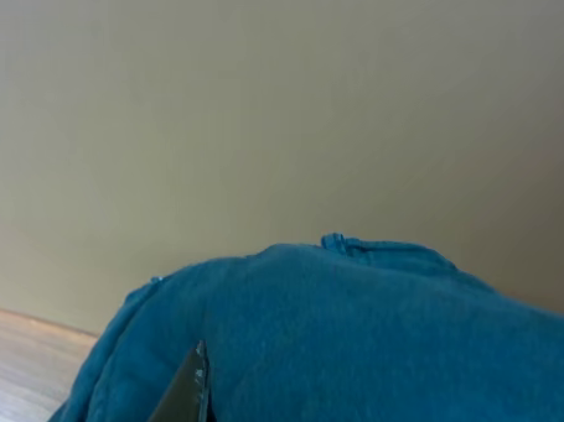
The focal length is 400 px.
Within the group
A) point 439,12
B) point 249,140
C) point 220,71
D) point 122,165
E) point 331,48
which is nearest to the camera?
point 439,12

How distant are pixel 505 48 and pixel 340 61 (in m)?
0.093

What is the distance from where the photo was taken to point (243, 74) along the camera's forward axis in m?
0.290

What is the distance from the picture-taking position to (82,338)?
21.16 inches

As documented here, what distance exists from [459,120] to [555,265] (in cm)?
13.5

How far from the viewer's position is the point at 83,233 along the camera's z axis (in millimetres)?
427

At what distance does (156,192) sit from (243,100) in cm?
12.9

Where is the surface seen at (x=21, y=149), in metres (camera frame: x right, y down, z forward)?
(-0.265, -0.063, 0.379)

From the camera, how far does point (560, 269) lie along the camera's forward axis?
316 millimetres

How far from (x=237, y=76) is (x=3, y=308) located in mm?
551

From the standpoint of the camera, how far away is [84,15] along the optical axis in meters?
0.292

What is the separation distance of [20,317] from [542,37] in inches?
26.87

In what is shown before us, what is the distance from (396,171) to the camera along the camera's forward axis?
0.995 feet

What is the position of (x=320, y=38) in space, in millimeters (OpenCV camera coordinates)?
(24, -112, 267)

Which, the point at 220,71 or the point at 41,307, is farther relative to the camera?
the point at 41,307

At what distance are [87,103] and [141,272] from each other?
19.6cm

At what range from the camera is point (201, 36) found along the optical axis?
0.926 ft

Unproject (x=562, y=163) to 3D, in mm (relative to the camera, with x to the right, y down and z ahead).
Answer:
(176, -30, 276)

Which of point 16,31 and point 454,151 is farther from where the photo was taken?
point 16,31

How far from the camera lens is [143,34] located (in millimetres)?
290

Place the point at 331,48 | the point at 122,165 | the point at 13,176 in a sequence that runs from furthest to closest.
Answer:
the point at 13,176 > the point at 122,165 > the point at 331,48

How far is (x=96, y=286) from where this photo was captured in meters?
0.478

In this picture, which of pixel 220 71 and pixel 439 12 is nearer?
pixel 439 12
